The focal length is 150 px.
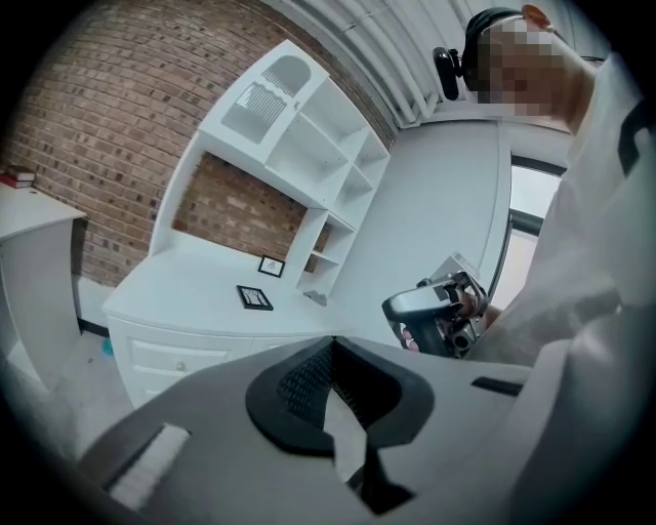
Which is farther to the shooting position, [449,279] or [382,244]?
[382,244]

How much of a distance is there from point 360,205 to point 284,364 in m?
1.144

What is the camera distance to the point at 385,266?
117.8 centimetres

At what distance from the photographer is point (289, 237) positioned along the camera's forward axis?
1.101m

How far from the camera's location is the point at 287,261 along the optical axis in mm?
1011

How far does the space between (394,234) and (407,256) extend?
0.226m

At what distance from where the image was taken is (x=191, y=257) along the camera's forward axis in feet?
1.951

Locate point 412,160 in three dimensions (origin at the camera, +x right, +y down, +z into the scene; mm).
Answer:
(786, -975, 1248)

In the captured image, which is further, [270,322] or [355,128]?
[355,128]

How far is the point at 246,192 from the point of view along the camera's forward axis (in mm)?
820

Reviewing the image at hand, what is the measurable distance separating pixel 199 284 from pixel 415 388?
0.644 m

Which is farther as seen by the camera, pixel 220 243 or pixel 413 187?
pixel 413 187

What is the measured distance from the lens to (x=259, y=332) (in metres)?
0.407

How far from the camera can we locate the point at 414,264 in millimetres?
1040

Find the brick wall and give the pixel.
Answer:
(93, 155)

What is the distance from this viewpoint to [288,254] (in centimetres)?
103.0

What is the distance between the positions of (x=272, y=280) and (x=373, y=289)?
2.498 ft

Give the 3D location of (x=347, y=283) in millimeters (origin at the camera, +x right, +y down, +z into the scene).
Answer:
(148, 201, 1360)
